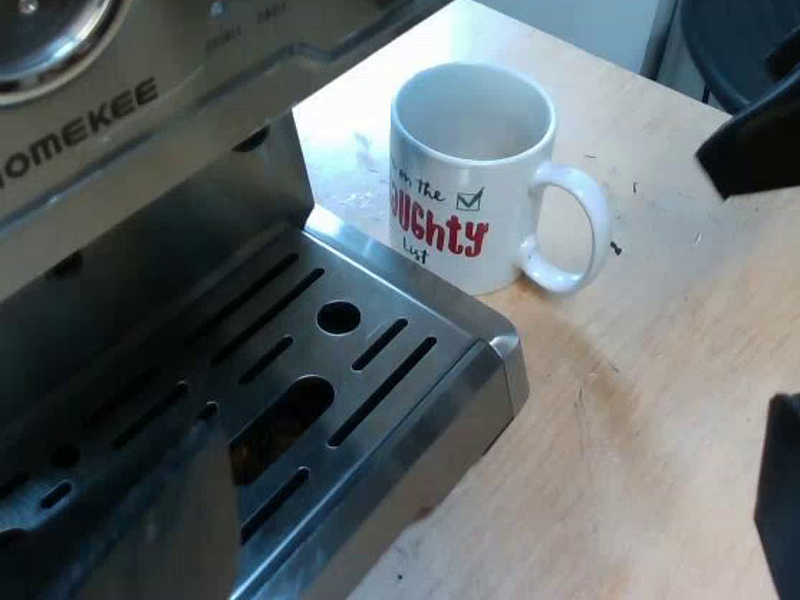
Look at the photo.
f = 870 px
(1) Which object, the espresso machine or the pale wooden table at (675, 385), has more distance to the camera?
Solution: pale wooden table
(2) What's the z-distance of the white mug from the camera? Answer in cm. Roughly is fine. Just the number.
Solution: 41
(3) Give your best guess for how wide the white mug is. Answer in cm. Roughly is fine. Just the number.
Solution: 10
